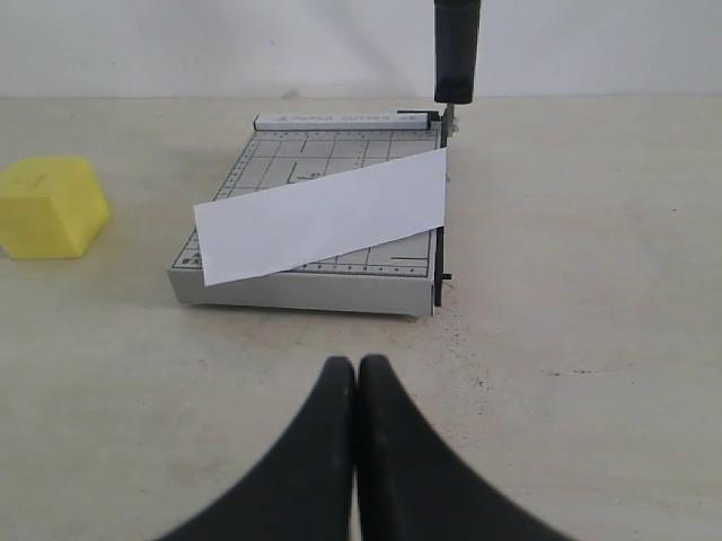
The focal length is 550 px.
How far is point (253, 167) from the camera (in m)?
0.47
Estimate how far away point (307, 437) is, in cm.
8.3
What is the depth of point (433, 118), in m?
0.52
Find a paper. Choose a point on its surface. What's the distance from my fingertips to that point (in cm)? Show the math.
Where the fingertips would meet: pixel (356, 394), depth ≈ 12.0 cm
Paper: pixel (284, 228), depth ≈ 39.4 cm
Ahead = object depth - fingertip depth = 39.4 - 12.0 = 27.4 cm
Right of the fingertips ≈ -5.2 cm
Down from the fingertips ≈ -4.5 cm
Straight-line distance = sqrt(ahead^2 + right^2 + down^2) = sqrt(27.4^2 + (-5.2)^2 + (-4.5)^2) = 28.2 cm
